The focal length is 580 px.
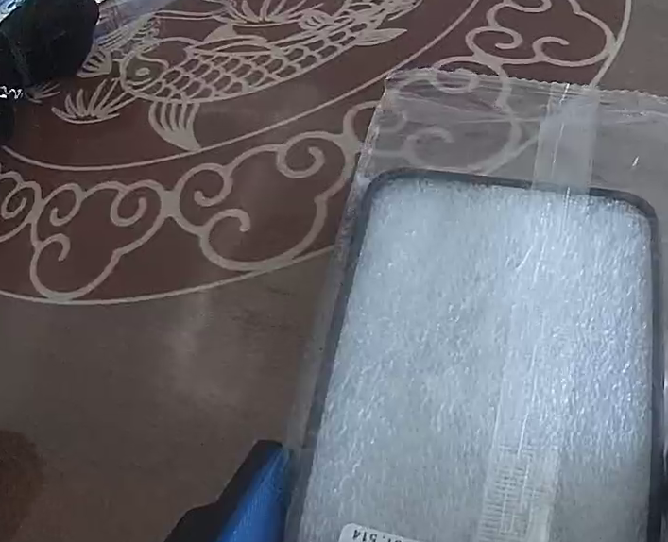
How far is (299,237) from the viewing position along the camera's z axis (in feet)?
0.525

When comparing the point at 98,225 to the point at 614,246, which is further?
the point at 98,225

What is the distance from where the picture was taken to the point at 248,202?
0.171 metres

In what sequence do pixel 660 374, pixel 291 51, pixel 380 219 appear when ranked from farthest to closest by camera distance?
pixel 291 51 → pixel 380 219 → pixel 660 374

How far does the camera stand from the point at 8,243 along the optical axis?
18.9 centimetres

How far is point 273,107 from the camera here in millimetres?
190

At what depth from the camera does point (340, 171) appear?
0.555 feet

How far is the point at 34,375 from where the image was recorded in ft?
0.519

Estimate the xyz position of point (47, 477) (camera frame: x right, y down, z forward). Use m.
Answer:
(-0.083, 0.054, 0.141)

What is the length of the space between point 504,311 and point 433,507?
0.044m

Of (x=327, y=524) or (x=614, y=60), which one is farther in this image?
(x=614, y=60)

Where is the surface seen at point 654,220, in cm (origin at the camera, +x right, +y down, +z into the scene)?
(7.4, -1.3, 12.0)

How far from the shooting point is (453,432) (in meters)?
0.107

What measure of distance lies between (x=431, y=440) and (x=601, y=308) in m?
0.045

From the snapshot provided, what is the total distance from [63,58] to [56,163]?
0.054 metres

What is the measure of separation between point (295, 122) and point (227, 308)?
0.066 metres

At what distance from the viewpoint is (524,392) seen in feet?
0.353
